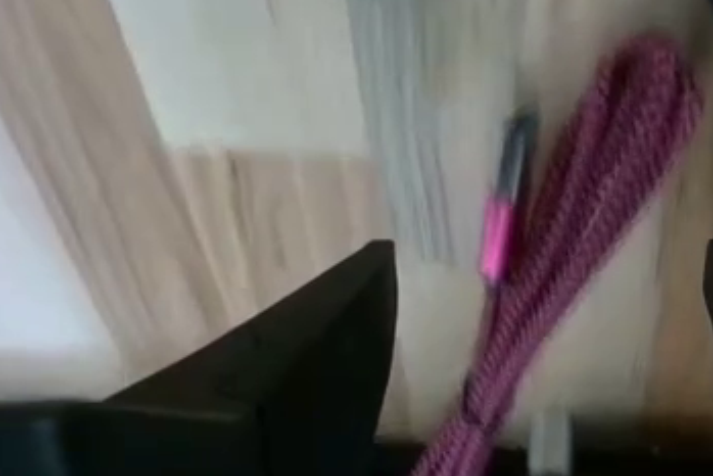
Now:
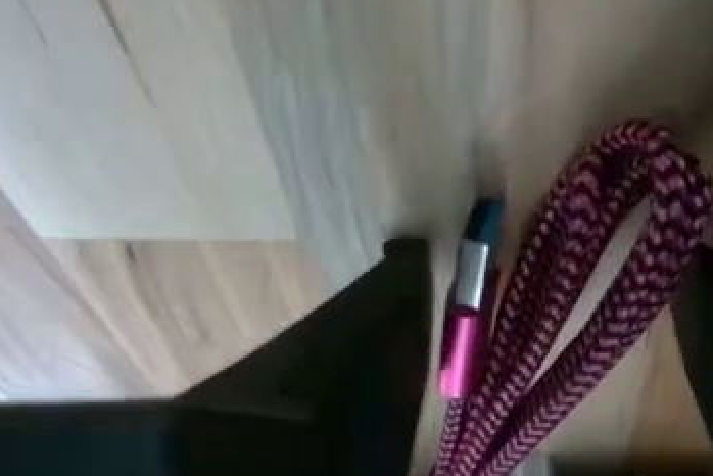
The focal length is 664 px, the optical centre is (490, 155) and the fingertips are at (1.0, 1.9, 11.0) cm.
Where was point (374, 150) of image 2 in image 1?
[436, 73]
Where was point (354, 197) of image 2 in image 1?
[417, 115]
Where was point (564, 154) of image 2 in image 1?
[584, 80]
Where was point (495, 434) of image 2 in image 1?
[519, 319]
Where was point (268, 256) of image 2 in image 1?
[344, 175]
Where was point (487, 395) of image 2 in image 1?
[515, 281]
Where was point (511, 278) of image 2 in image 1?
[542, 183]
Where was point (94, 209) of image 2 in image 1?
[216, 124]
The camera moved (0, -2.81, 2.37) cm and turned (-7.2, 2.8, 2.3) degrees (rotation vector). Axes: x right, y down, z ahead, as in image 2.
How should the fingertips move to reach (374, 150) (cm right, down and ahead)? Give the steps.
Match in image 1: (436, 73)
Lens distortion: small
With the camera's turn undone = (436, 73) rotated by (7.2, -2.8, -2.3) degrees = (396, -11)
Shift in y = -11 − 150 = -161 px
Pixels from centre = -11 − 155 = -166 px
Depth = (focal length × move down − pixels from centre × move ahead) / shift = (664 × (-2.81) − (-166) × 2.37) / (-161) = (-1865.84 − (-393.42)) / (-161) = -1472.42 / (-161) = 9.1 cm
Right of the camera = (x − centre x) × depth / focal length = (374 − 490) × 9.1 / 664 = -1.6 cm
Down from the camera = (y − centre y) × depth / focal length = (150 − 155) × 9.1 / 664 = -0.1 cm
From the fingertips = (right, down, depth) − fingertips = (-1.6, -0.1, 9.1) − (1.0, 1.9, 11.0) = (-2.6, -2.0, -1.9) cm
If I closed now, would that point be between the fingertips? no
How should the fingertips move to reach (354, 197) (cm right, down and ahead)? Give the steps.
Match in image 1: (417, 115)
Lens distortion: small
With the camera's turn undone = (417, 115) rotated by (7.2, -2.8, -2.3) degrees = (379, 33)
Shift in y = 33 − 197 = -164 px
Pixels from centre = 33 − 155 = -122 px
Depth = (focal length × move down − pixels from centre × move ahead) / shift = (664 × (-2.81) − (-122) × 2.37) / (-164) = (-1865.84 − (-289.14)) / (-164) = -1576.7 / (-164) = 9.6 cm
Right of the camera = (x − centre x) × depth / focal length = (354 − 490) × 9.6 / 664 = -2.0 cm
Down from the camera = (y − centre y) × depth / focal length = (197 − 155) × 9.6 / 664 = 0.6 cm
From the fingertips = (right, down, depth) − fingertips = (-2.0, 0.6, 9.6) − (1.0, 1.9, 11.0) = (-3.0, -1.3, -1.4) cm
If I closed now, would that point be between the fingertips? maybe
